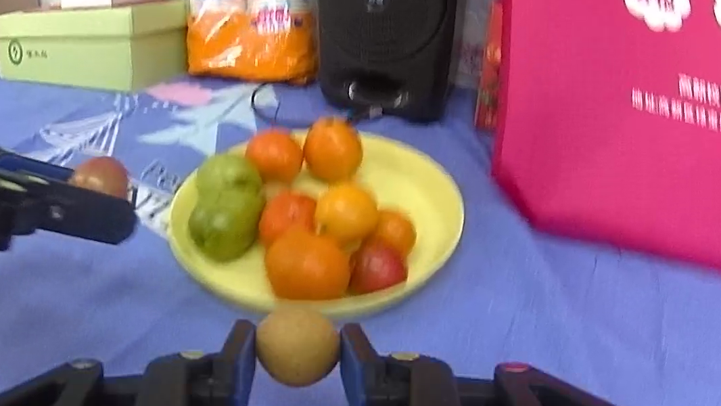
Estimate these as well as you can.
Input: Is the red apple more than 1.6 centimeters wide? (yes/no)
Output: yes
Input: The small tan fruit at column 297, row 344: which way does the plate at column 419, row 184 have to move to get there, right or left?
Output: left
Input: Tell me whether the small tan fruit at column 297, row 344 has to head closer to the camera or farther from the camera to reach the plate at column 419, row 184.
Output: farther
